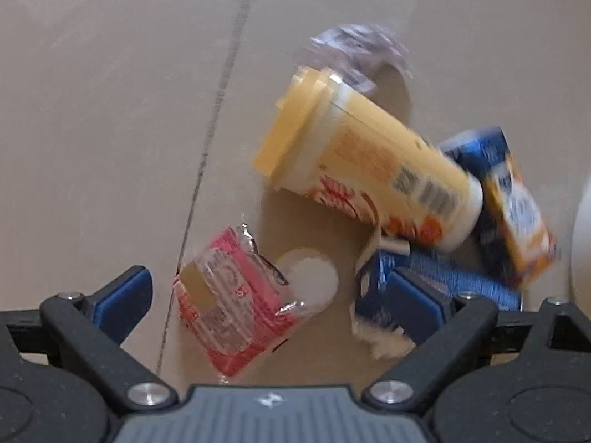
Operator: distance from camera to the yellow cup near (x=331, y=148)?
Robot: 21.4 centimeters
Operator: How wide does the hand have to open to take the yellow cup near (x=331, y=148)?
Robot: 6.1 centimeters
